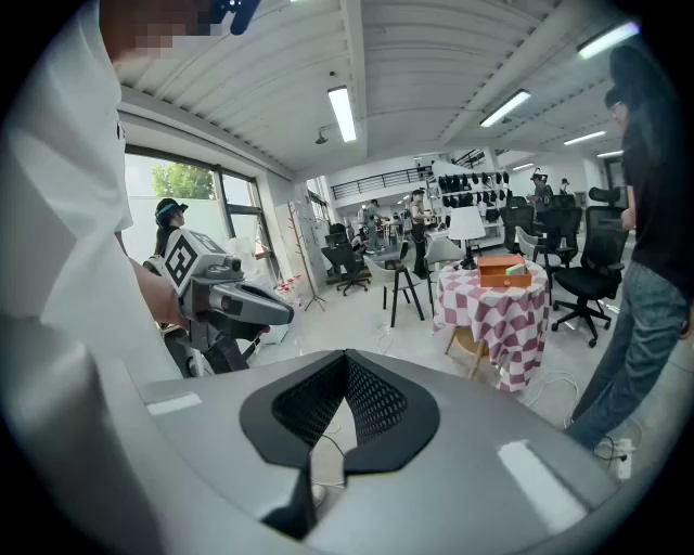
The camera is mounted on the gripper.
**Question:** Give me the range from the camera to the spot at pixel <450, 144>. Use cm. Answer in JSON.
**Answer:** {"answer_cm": 297.6}

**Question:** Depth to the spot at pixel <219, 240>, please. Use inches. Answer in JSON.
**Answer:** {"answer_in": 77.0}

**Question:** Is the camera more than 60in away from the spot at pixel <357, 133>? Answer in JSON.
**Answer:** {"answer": true}

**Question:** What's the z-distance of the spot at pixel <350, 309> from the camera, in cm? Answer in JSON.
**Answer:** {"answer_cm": 236.5}

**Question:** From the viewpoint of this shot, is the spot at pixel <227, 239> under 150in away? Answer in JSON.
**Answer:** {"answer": true}

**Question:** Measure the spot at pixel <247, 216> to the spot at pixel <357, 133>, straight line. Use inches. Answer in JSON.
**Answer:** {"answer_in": 95.6}

